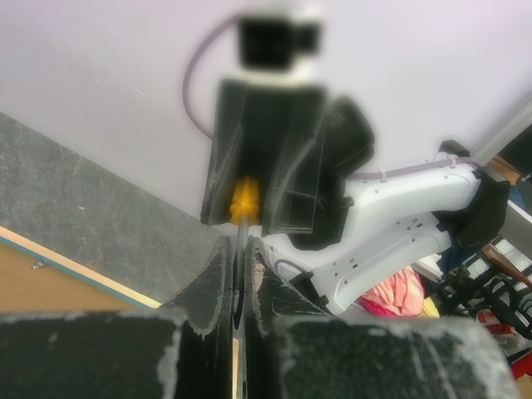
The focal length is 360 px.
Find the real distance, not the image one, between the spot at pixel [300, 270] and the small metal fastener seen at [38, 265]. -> My estimate is 57.7 centimeters.
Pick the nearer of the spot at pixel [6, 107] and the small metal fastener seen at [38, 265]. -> Going with the small metal fastener seen at [38, 265].
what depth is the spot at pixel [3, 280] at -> About 39.8 centimeters from the camera.
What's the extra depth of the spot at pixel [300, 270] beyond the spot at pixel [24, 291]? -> 46.6 centimeters more distance.
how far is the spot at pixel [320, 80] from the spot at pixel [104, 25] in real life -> The distance is about 40.5 centimeters.
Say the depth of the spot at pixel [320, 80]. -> 68.3 centimeters.
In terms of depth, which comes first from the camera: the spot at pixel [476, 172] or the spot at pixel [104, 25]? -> The spot at pixel [476, 172] is closer.
